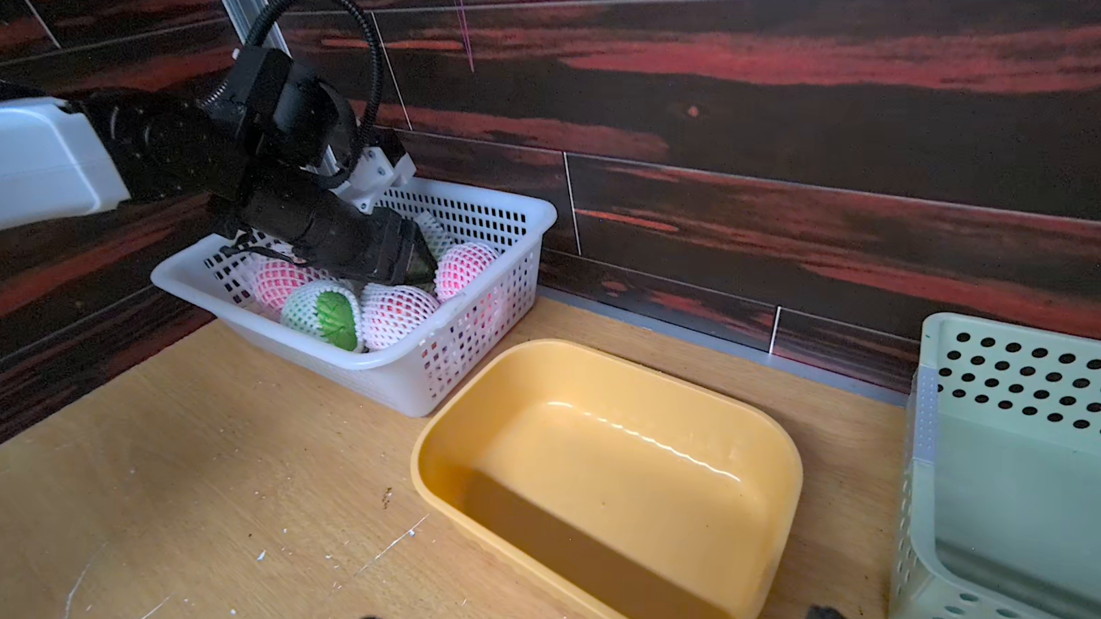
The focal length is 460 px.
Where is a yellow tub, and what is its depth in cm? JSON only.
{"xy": [782, 479], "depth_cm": 29.7}
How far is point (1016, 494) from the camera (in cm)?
31.9
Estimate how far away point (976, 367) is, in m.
0.343
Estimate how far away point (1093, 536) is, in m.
0.294
